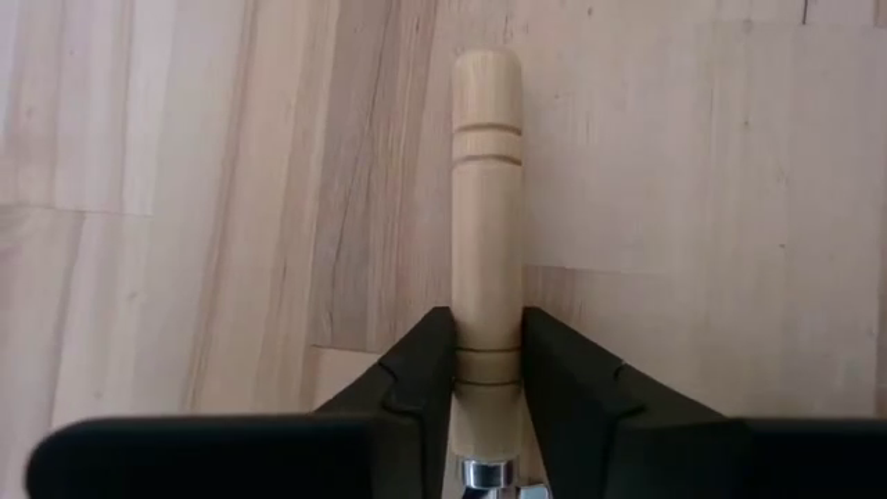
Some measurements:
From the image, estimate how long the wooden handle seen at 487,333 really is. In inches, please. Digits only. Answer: 3.6
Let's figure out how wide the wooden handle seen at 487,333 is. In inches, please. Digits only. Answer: 0.6
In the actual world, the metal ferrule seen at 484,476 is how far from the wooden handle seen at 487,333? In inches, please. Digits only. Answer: 1.2
